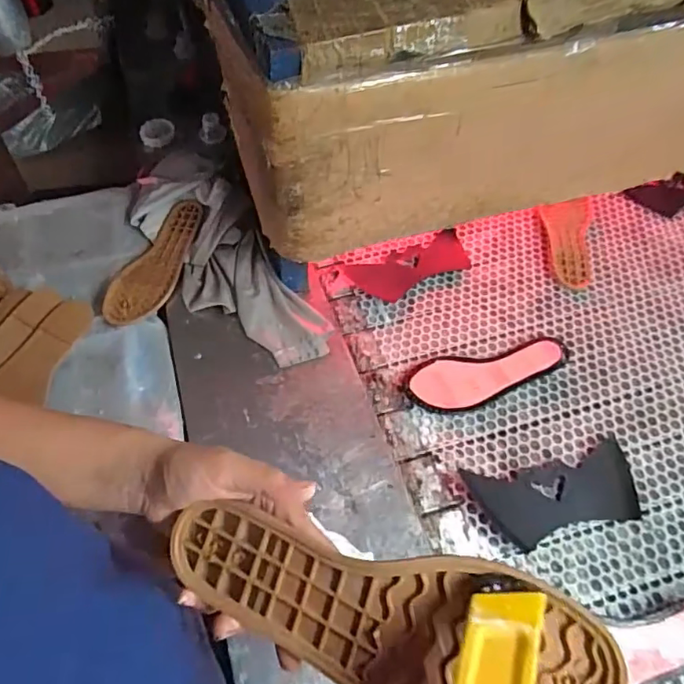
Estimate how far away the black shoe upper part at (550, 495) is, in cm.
64.3
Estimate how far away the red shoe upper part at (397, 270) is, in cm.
87.3
